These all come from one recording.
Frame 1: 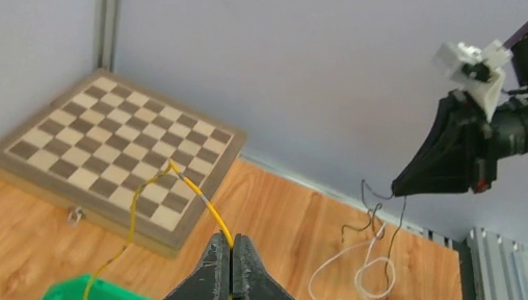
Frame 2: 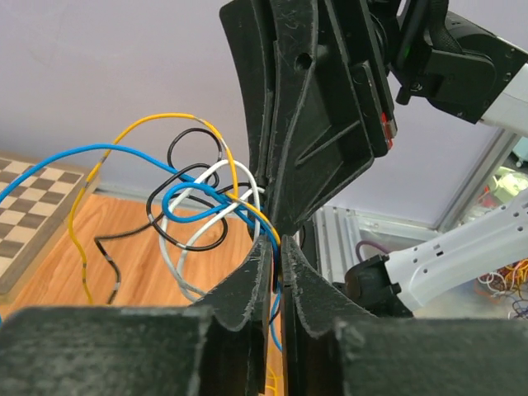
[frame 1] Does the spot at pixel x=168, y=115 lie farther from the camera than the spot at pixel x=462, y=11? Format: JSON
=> {"result": true}
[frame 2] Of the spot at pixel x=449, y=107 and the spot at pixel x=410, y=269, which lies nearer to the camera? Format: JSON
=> {"result": "spot at pixel x=449, y=107"}
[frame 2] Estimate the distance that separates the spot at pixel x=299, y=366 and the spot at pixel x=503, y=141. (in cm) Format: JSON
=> {"result_cm": 74.1}
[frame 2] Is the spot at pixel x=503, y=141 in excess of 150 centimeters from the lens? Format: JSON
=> {"result": false}
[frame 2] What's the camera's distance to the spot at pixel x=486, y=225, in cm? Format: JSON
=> {"result_cm": 39.4}
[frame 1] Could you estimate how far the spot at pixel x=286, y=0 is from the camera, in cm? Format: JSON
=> {"result_cm": 68.6}
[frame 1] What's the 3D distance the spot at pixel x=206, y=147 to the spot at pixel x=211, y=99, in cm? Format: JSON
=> {"result_cm": 12.6}
